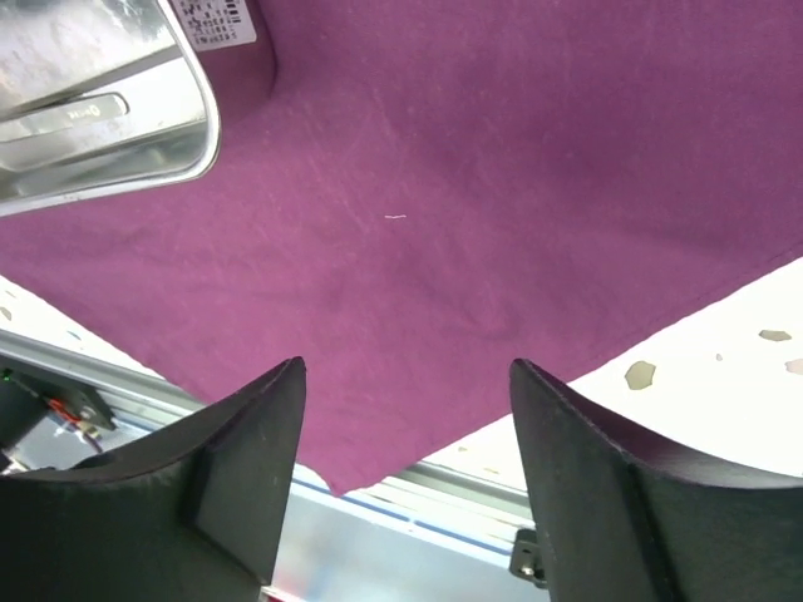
- If the end effector travels 3.5 in straight along where it's pointed, does it stop short of the maroon cloth located at (x=590, y=159)? Answer yes or no.
- no
- Lateral offset, tool tip to the small white tag located at (x=216, y=24)? Reply in plain English.
- 2.3 in left to line up with the small white tag located at (x=216, y=24).
- Left or right: which way must the jaws travel to line up with the maroon cloth located at (x=590, y=159)? Reply in plain English.
- Easy: right.
- Teleop check — nudging the hand 6 in forward, would it still be short of the small white tag located at (x=216, y=24)? Answer yes or no.
- no
